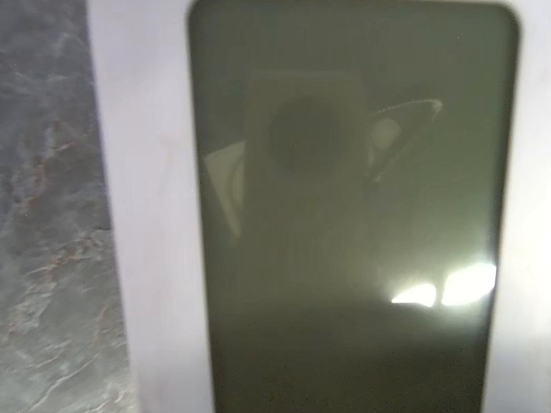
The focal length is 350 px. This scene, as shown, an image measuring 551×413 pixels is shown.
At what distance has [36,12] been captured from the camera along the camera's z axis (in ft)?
0.41

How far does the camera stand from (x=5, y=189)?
131 mm

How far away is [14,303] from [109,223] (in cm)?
4.1

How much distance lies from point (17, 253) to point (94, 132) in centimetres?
4.6

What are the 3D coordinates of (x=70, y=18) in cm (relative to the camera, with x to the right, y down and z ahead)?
(-6.3, -5.5, 12.6)

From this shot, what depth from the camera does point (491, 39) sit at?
5.0 cm

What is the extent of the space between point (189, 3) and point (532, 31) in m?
0.05

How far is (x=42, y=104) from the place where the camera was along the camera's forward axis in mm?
129

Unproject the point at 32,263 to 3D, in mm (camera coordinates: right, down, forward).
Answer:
(-80, 18, 134)

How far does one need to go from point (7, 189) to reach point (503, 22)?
146 mm

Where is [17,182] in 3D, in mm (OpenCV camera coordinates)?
(-82, -7, 131)

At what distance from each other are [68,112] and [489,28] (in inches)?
4.95

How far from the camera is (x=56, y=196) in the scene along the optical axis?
0.432ft

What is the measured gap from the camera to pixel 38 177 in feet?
0.43

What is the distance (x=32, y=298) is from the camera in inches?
5.33

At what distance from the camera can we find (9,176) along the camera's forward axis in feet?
0.43

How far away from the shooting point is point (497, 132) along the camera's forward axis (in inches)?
2.03
